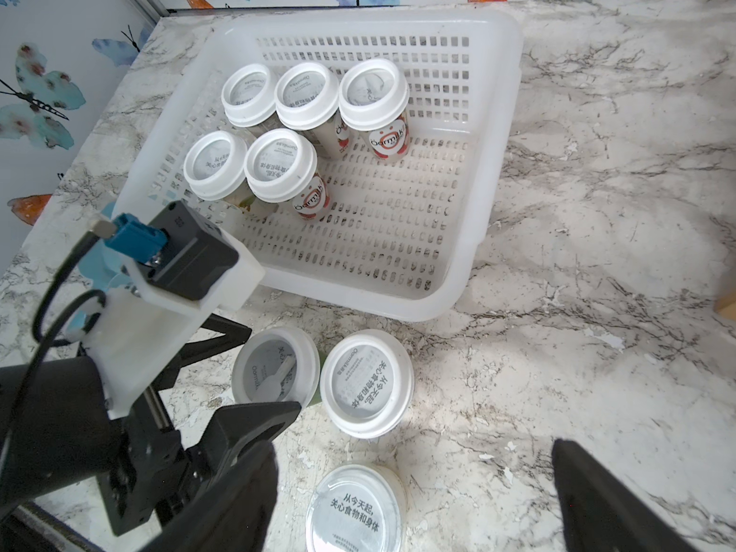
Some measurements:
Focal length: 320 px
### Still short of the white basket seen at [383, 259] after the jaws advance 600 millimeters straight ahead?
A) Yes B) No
B

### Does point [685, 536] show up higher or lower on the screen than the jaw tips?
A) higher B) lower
B

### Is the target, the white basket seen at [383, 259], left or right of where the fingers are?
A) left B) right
A

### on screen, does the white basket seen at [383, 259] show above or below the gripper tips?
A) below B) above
B

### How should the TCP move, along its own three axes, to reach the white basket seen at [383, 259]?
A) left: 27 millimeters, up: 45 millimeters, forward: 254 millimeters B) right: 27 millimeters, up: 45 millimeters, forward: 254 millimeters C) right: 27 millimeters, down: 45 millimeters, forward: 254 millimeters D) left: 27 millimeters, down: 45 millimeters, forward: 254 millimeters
D

